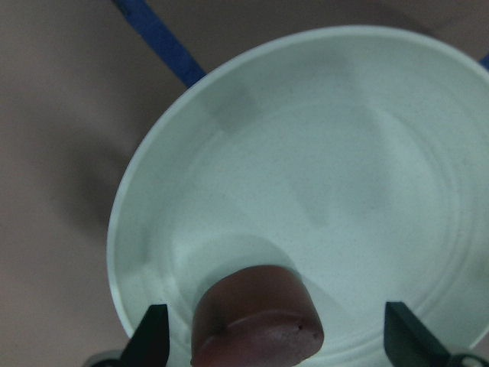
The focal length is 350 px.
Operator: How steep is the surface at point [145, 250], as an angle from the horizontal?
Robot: 45 deg
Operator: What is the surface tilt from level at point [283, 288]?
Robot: 84 deg
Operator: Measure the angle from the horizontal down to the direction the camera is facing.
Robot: 69 deg
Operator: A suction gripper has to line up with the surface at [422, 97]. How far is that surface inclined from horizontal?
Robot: 36 deg
